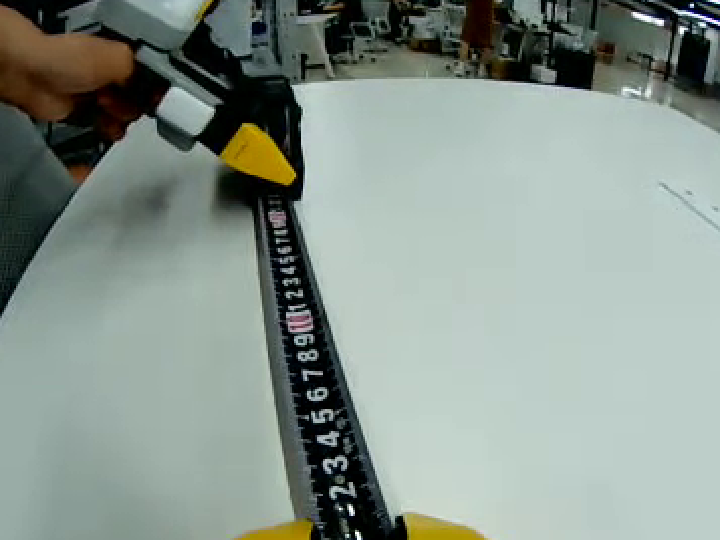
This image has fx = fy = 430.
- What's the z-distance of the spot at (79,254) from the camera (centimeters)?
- 25.9 centimeters
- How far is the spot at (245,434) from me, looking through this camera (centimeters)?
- 15.1 centimeters
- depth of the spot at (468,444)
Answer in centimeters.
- 14.7 centimeters
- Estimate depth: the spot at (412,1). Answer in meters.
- 5.222 meters
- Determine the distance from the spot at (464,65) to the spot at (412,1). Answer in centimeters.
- 191.7 centimeters
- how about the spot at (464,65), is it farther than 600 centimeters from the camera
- nope
